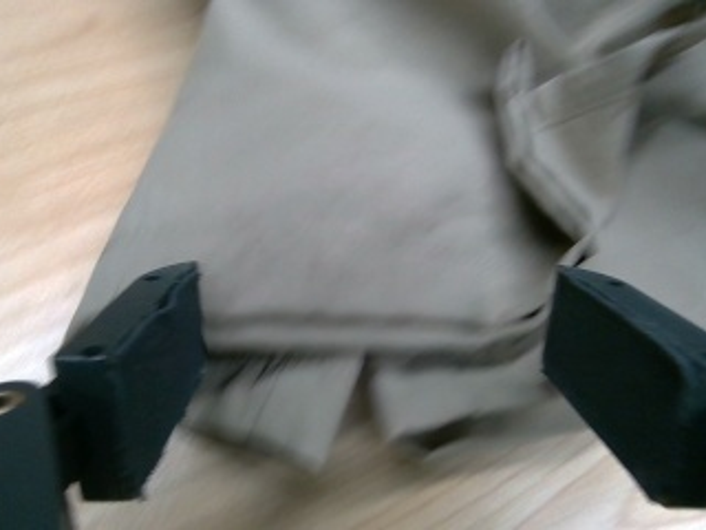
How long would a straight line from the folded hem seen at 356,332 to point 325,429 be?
2.0 centimetres
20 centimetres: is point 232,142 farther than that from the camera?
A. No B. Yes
A
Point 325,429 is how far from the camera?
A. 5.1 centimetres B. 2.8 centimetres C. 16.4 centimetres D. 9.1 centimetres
D
